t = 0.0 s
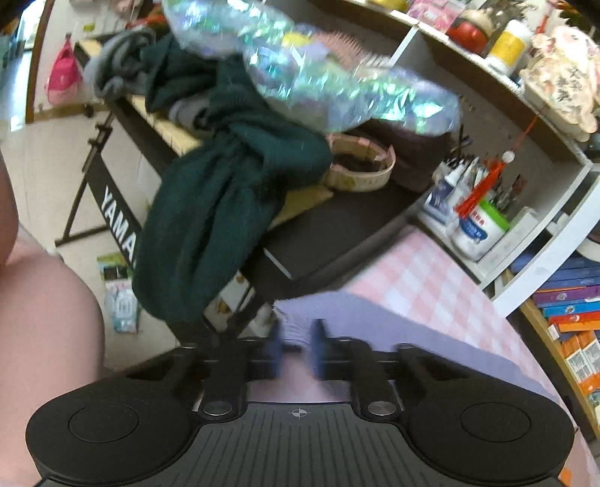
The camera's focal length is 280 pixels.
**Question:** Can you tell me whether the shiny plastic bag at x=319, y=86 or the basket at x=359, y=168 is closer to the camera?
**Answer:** The shiny plastic bag is the nearer one.

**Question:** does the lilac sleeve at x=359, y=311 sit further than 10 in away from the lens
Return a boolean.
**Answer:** false

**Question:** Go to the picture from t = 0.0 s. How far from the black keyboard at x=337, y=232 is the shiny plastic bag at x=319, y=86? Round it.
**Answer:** 5 in or so.

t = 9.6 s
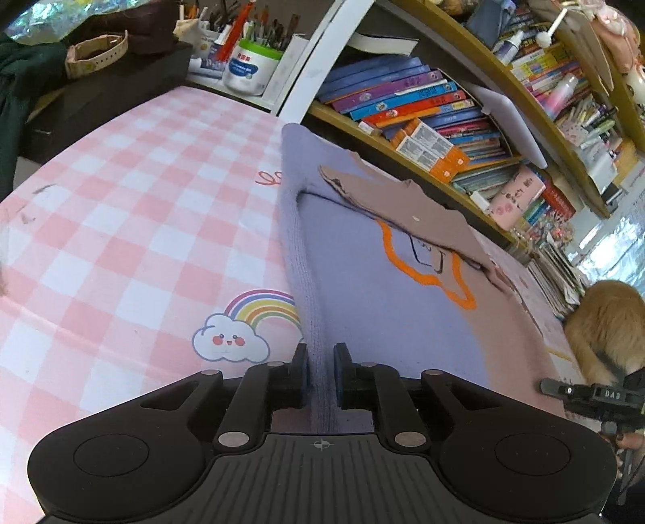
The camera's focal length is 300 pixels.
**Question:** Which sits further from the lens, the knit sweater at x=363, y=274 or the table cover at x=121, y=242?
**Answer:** The knit sweater is the more distant one.

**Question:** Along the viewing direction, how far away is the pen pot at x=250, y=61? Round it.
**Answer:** It's 17 in away.

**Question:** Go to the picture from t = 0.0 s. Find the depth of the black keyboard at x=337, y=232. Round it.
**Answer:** About 9 in from the camera.

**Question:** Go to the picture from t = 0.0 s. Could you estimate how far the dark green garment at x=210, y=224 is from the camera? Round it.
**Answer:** Somewhere near 8 in.

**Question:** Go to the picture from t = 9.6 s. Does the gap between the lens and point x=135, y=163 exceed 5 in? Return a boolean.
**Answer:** true

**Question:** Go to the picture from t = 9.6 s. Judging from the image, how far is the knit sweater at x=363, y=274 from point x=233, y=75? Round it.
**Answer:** Best guess: 19 in.

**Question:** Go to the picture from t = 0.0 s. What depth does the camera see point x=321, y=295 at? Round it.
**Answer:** 8 in, roughly.

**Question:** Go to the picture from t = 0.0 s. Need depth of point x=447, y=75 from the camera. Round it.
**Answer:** 21 in or so.

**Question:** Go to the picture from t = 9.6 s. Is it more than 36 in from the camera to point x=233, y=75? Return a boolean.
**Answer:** false

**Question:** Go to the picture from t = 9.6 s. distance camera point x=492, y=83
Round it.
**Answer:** It's 20 in away.

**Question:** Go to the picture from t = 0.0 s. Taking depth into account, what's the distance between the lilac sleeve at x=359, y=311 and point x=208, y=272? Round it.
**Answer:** Looks like 5 in.

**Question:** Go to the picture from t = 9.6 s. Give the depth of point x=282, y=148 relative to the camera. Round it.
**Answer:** I'd say 14 in.

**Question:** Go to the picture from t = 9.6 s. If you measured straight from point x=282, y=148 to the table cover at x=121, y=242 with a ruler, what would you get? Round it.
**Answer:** Estimated: 10 in.

